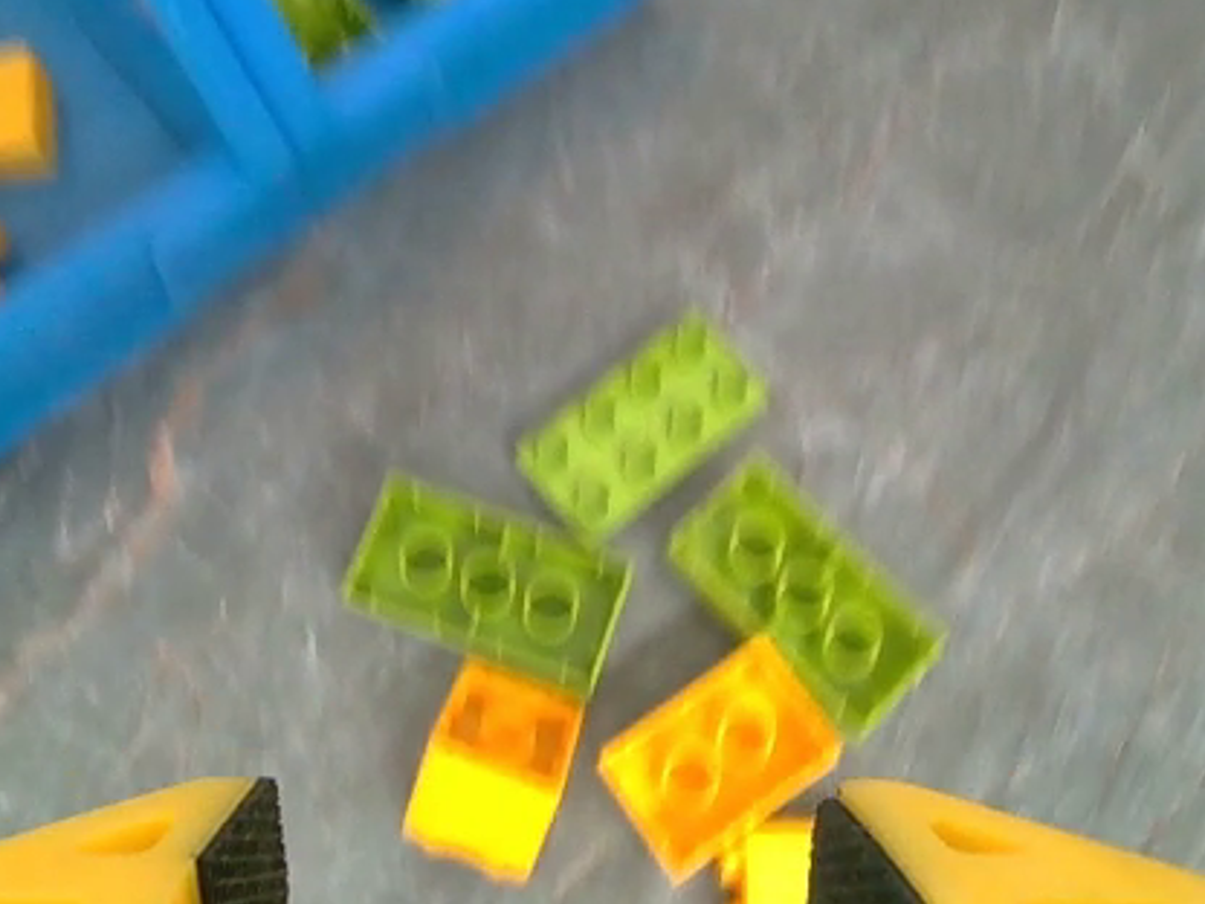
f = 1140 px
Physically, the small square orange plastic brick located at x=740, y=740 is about 51 mm in length.
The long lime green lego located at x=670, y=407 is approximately 34 mm in width.
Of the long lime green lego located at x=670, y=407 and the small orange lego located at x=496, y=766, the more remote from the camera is the long lime green lego.
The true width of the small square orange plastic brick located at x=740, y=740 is 34 mm.
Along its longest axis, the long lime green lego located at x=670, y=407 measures 65 mm.
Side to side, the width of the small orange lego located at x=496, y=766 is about 31 mm.
